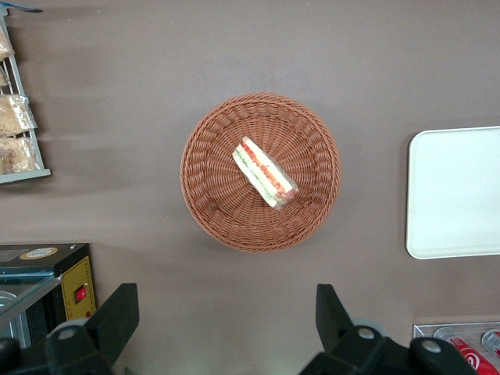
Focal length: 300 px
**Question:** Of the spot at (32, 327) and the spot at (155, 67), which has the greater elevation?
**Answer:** spot at (32, 327)

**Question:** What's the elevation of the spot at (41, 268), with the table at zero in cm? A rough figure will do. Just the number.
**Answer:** 12

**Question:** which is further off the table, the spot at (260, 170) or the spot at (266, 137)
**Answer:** spot at (260, 170)

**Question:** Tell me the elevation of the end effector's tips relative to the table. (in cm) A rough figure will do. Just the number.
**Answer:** 45

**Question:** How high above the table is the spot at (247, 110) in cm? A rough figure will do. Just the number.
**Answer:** 3

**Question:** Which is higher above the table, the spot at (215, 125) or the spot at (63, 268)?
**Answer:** spot at (63, 268)

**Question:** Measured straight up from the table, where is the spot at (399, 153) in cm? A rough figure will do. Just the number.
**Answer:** 0

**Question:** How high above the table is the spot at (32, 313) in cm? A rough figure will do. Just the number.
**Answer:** 15

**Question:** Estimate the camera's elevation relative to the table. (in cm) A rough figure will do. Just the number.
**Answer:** 61

